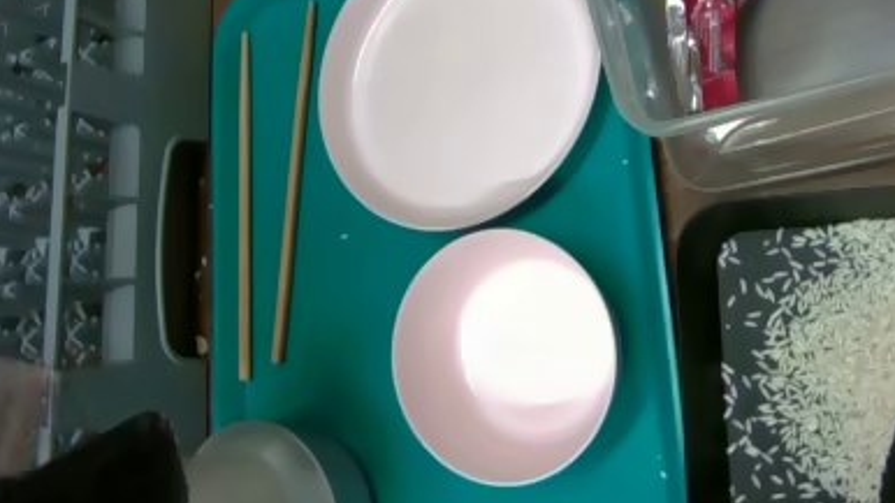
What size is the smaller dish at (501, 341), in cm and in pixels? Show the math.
Actual span ≈ 12.0 cm
Edges: (504, 230), (504, 485)
Span in the image = 485 - 230 = 255 px
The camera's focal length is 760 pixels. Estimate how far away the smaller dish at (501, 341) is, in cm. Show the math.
Distance from the camera = focal length * actual span / span in the image = 760 * 12.0 / 255 = 35.8 cm
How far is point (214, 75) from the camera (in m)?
0.555
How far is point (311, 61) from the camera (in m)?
0.504
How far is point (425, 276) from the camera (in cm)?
38.5
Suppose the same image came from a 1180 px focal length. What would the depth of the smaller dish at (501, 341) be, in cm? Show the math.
Distance from the camera = focal length * actual span / span in the image = 1180 * 12.0 / 255 = 55.5 cm
